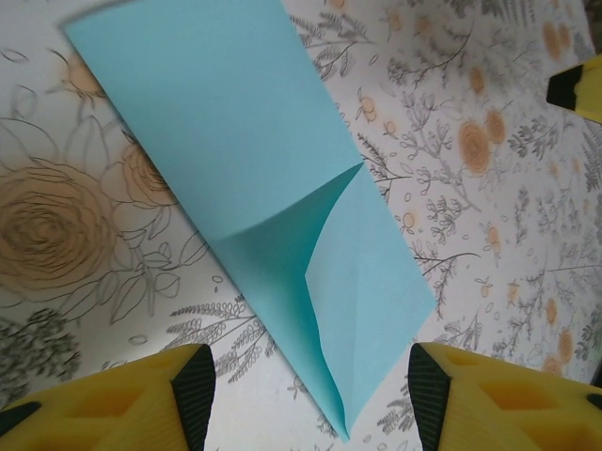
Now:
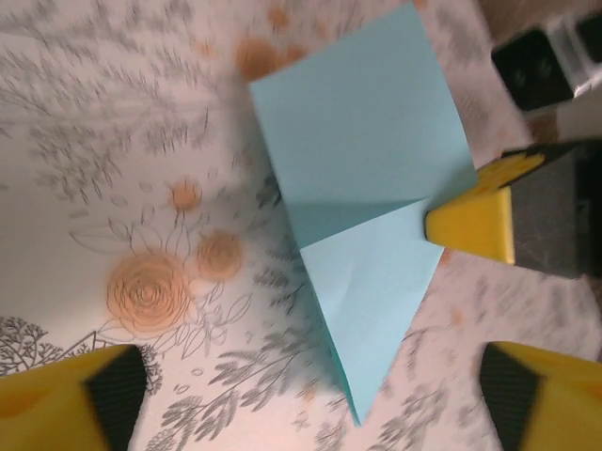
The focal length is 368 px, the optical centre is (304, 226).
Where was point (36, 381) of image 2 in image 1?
on the gripper
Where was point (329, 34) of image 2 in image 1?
out of view
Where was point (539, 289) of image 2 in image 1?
[585, 200]
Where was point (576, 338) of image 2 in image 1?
out of view
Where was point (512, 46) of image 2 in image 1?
moved
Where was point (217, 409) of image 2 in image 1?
hidden
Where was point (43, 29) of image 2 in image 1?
out of view
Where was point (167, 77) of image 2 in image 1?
out of view
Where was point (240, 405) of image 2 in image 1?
hidden
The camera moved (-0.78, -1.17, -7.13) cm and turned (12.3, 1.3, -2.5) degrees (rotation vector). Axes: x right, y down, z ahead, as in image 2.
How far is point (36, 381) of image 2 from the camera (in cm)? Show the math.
Same point in image 1: it moves with the camera, so can't triangulate
Depth by eye: about 7.1 cm
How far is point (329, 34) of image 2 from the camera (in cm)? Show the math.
Same point in image 1: out of view, so can't triangulate
Depth by eye: about 32.2 cm
